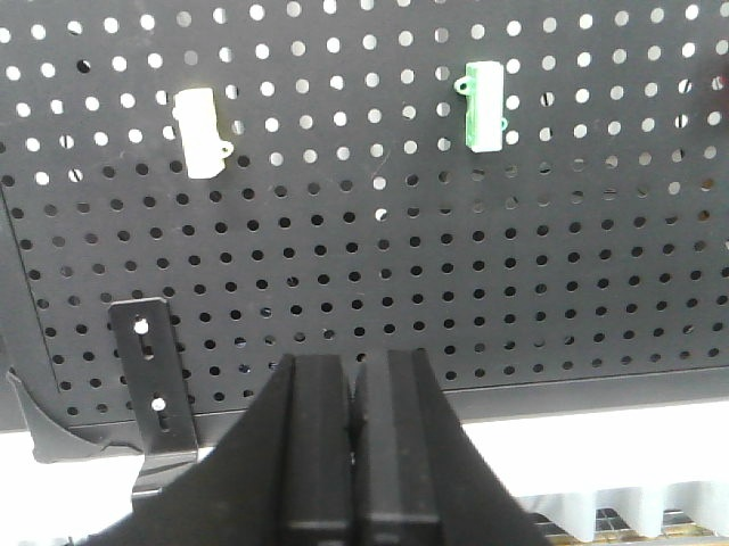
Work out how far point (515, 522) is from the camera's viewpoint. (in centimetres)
6.5 cm
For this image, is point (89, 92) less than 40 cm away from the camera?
Yes
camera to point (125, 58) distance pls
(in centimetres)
24.9 cm
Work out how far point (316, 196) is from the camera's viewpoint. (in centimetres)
27.0 cm
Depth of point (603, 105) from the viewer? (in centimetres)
26.1 cm
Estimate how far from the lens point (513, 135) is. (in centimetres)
26.4 cm
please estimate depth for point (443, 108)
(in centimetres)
26.4 cm
